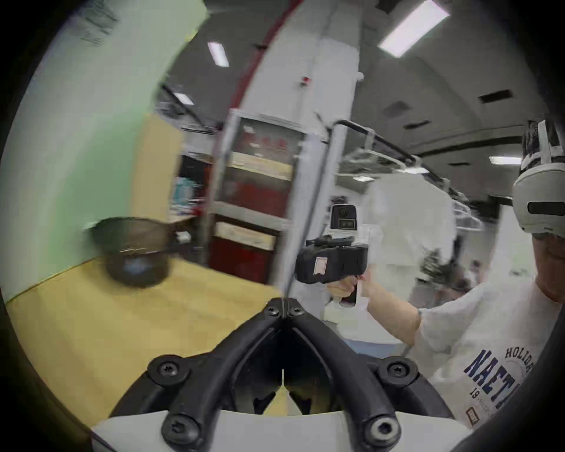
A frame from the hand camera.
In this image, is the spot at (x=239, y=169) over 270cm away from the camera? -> No.
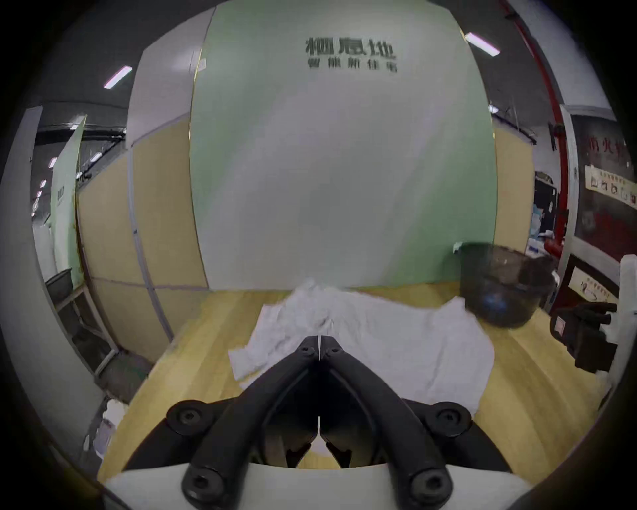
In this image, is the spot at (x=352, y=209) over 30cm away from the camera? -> Yes.
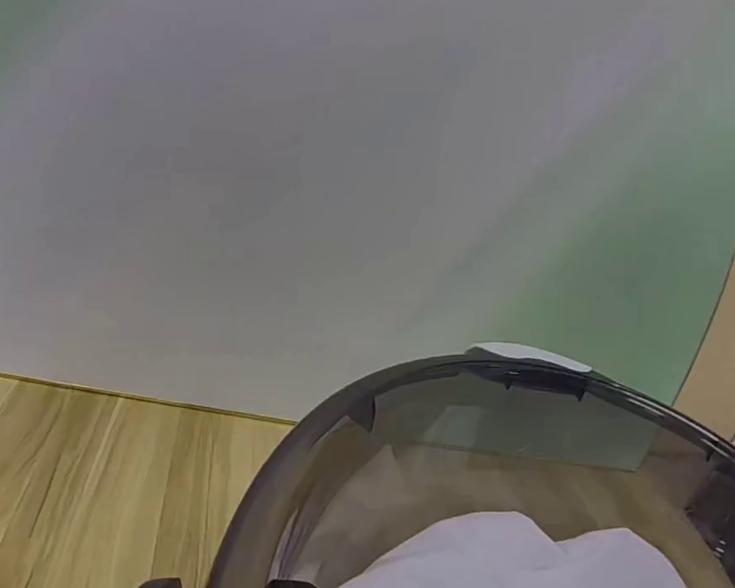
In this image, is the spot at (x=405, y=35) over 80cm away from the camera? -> No.
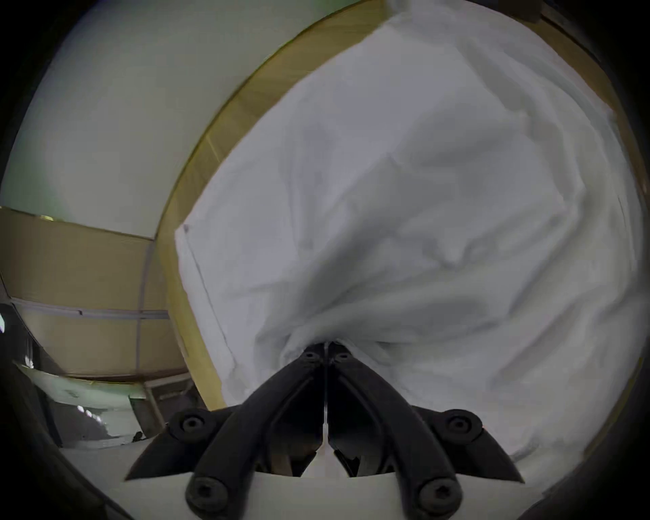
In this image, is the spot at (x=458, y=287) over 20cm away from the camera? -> No.
